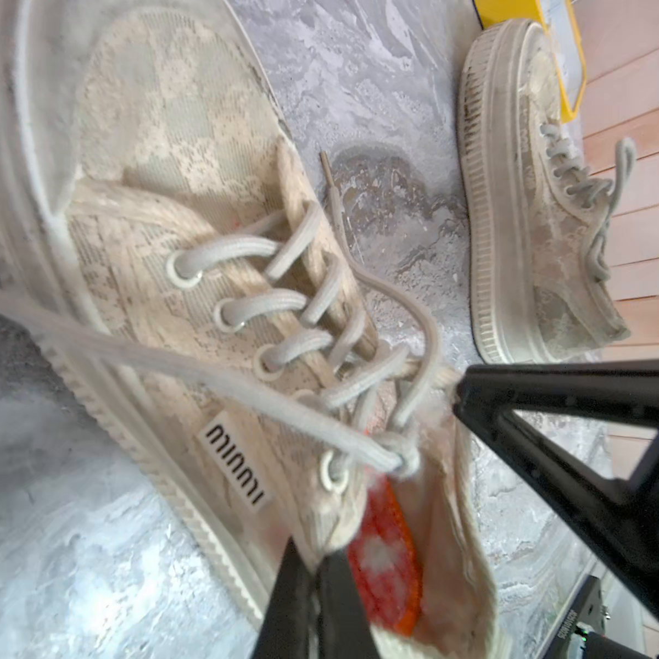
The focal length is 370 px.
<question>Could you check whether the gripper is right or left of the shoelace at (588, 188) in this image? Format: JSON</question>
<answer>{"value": "left"}</answer>
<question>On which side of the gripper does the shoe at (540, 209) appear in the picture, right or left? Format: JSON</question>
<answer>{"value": "right"}</answer>
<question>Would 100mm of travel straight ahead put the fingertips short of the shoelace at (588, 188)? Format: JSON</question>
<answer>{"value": true}</answer>
